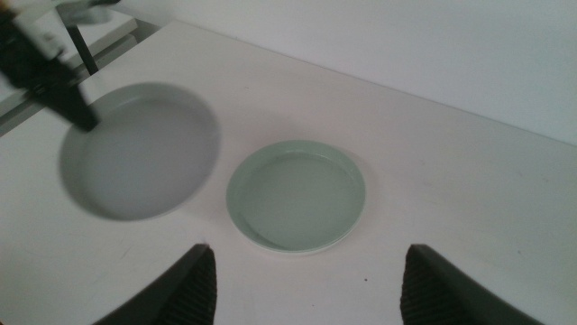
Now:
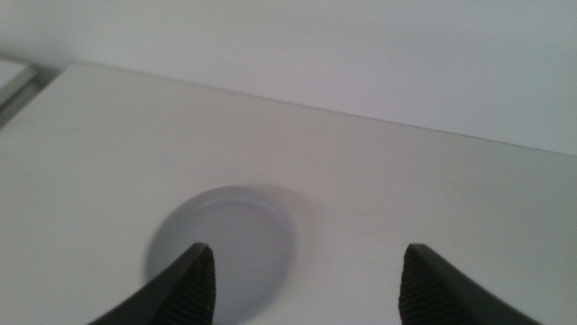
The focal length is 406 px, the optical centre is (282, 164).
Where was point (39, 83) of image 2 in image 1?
[137, 36]
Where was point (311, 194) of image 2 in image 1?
[379, 161]
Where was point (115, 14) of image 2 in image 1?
out of view
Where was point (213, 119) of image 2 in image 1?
[294, 85]
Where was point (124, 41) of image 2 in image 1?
[227, 3]
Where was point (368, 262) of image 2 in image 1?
[427, 227]
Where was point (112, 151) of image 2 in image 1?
[200, 97]
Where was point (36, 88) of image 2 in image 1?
[135, 39]
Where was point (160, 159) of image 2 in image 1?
[242, 111]
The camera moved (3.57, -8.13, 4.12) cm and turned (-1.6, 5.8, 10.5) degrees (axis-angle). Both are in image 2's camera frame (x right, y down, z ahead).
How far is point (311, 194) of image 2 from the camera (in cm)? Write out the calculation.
In image 1: (379, 161)
Lens distortion: small
Without the rotation = (379, 161) rotated by (1.6, -5.8, -10.5) degrees = (334, 136)
Disparity in y = 136 - 194 = -58 px
Pixels from centre = 136 - 164 = -28 px
Depth = (focal length * move down - pixels from centre * move ahead) / disparity = (406 * (-8.13) - (-28) * 4.12) / (-58) = (-3300.78 - (-115.36)) / (-58) = -3185.42 / (-58) = 54.9 cm
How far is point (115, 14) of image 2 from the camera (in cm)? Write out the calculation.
In image 1: out of view, so can't triangulate
Depth: about 66.9 cm
